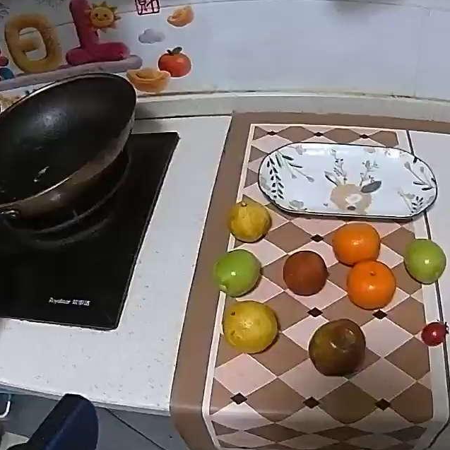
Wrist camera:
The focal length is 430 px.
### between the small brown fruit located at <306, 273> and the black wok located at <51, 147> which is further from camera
The black wok is deeper.

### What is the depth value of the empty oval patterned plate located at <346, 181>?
Looks like 67.8 cm.

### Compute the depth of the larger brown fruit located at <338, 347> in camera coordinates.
That's 46.8 cm.

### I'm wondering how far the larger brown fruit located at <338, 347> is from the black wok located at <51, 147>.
Best guess: 58.9 cm.

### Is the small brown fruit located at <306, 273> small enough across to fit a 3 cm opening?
No.

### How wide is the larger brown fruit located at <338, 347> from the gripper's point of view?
6.6 cm, roughly.

